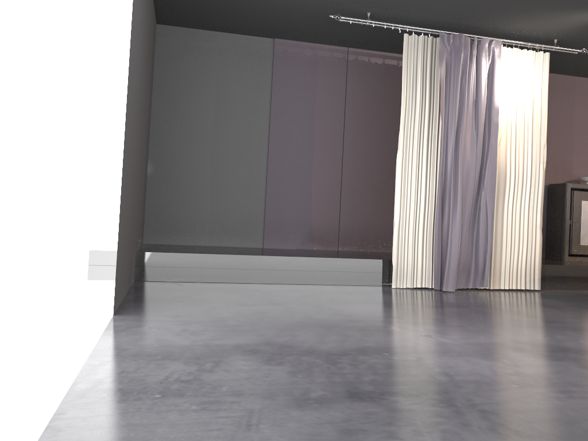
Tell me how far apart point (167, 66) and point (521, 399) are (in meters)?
5.36

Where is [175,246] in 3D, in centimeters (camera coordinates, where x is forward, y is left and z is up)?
(602, 140, -61)

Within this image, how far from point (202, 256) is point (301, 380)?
308 cm

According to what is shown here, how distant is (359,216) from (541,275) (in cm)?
233

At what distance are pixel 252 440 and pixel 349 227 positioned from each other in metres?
5.06

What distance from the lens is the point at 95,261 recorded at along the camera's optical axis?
508 centimetres

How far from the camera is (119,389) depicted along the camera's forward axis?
218 cm

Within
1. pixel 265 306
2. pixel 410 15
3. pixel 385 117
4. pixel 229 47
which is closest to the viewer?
pixel 265 306

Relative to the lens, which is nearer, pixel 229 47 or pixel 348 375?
pixel 348 375

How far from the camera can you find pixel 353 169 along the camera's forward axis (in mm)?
6754

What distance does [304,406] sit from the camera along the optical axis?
2.09 m

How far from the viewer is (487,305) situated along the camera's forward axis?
4.83 meters

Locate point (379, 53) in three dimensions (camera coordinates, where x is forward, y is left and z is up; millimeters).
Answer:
(6861, -1150, 1911)

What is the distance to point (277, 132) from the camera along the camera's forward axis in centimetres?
654

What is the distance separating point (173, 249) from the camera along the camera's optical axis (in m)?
5.63

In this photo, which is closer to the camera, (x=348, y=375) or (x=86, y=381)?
(x=86, y=381)

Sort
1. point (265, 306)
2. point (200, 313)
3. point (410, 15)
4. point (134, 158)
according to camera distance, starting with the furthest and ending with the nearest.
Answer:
point (410, 15) > point (134, 158) > point (265, 306) > point (200, 313)

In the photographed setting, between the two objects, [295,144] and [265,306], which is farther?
[295,144]

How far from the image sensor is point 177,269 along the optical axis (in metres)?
5.25

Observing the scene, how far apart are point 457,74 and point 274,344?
12.9 ft

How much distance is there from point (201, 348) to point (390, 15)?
4245 mm

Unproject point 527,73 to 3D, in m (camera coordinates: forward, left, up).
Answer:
(6.04, -2.77, 1.44)

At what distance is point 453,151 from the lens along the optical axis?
5.61m
